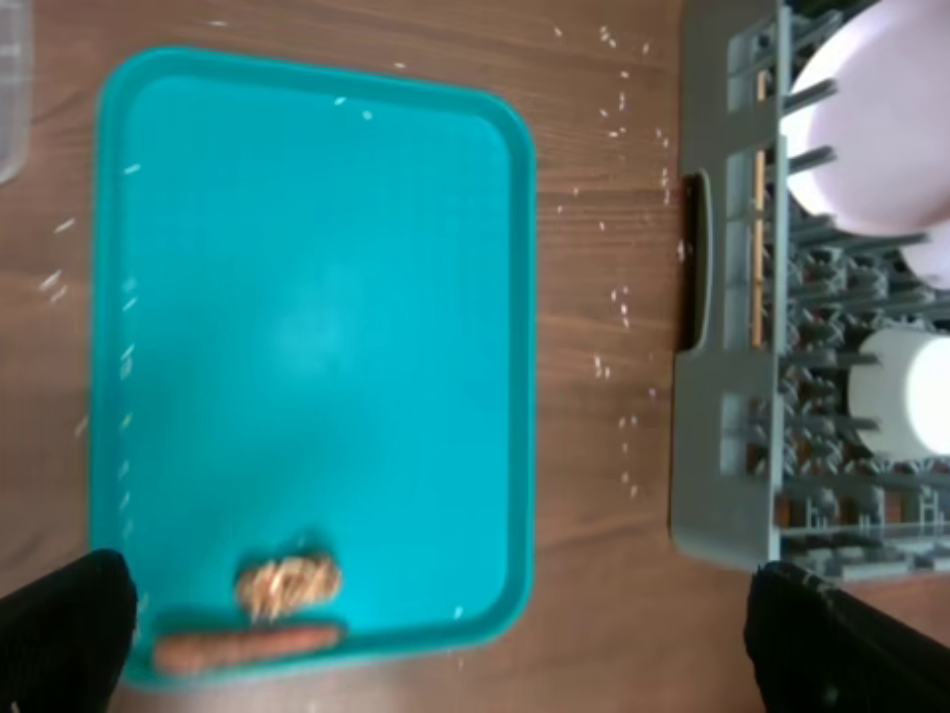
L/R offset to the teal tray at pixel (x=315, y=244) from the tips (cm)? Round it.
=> 9 centimeters left
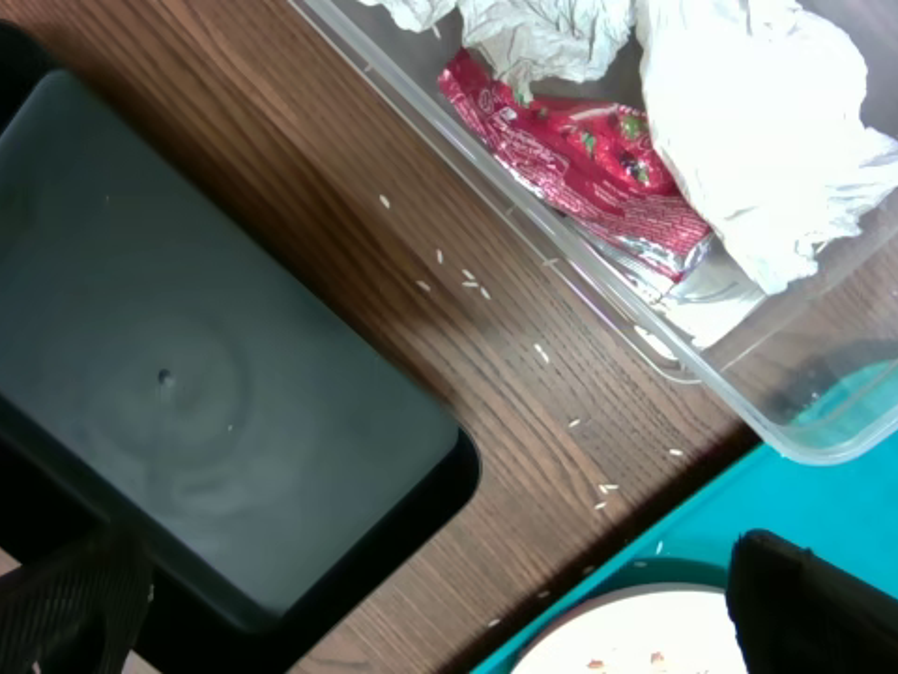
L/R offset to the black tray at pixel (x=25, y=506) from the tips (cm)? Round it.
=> 20 centimeters left
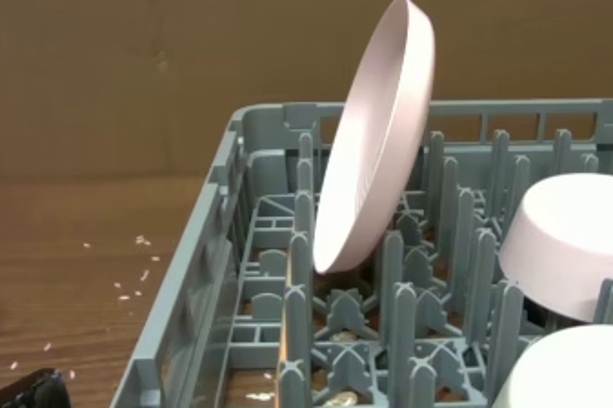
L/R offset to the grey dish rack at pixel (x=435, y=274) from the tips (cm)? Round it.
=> 6 centimeters right
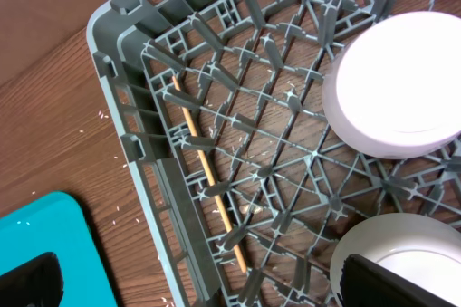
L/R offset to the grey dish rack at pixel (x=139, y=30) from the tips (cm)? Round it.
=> 7 centimeters left
